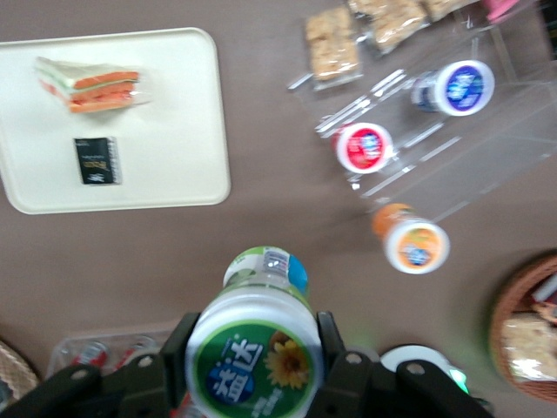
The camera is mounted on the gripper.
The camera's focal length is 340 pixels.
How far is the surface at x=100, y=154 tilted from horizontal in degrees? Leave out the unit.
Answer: 1
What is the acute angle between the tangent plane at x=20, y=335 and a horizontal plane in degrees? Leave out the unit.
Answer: 0
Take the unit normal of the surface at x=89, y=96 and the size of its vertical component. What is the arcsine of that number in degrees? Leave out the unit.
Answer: 27
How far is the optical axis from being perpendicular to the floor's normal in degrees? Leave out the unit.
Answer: 74
